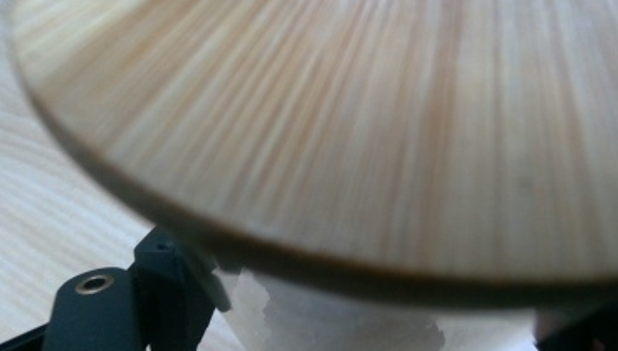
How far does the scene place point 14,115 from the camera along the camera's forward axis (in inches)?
9.71

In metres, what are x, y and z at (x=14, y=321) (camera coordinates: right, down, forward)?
(-0.134, 0.067, 0.169)

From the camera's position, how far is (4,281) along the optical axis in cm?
18.0

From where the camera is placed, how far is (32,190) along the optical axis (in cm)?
21.1

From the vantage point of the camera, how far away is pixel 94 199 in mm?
206

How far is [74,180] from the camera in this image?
21.4 cm

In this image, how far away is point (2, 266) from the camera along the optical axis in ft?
0.61

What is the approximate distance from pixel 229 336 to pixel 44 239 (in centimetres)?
11.3

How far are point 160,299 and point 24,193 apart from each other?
0.19 m

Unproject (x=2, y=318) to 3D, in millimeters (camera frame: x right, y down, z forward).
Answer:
(-140, 65, 170)

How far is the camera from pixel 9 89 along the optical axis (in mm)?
262

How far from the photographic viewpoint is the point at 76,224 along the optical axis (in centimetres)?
19.7

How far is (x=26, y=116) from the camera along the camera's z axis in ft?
0.81

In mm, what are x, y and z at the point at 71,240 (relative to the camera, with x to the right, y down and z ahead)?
(-123, 34, 191)
